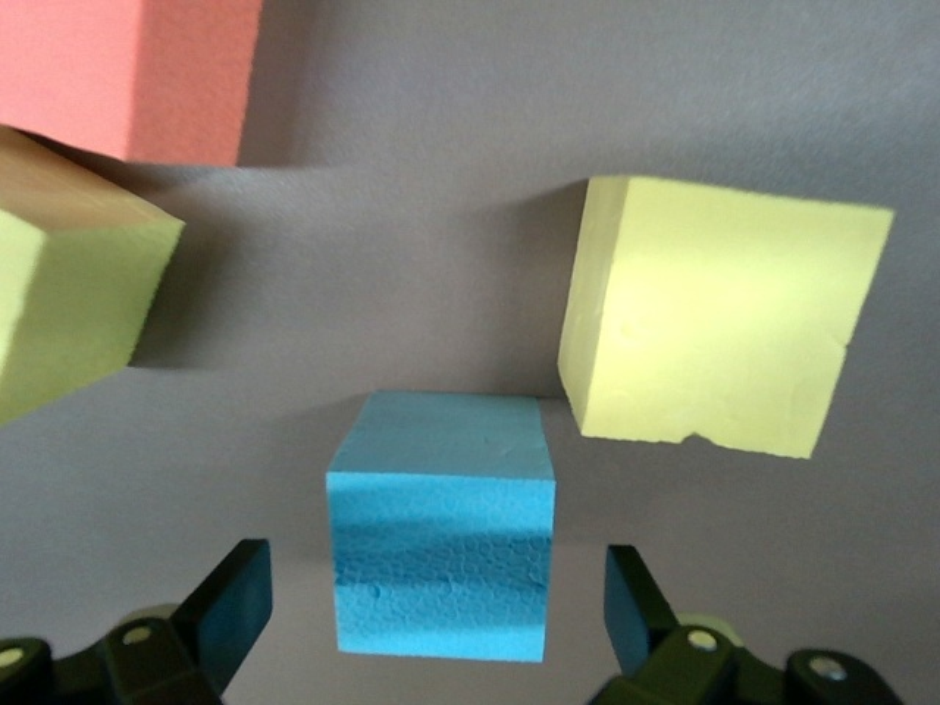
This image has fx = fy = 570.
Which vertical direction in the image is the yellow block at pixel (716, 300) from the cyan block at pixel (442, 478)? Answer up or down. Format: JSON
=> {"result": "up"}
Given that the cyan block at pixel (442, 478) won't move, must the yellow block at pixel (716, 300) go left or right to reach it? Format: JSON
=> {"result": "left"}
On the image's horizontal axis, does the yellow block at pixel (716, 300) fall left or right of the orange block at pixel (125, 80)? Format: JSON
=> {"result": "right"}
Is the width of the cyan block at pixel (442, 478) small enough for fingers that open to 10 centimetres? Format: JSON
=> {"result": true}
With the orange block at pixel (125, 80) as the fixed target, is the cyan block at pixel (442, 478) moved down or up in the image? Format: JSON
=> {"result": "up"}
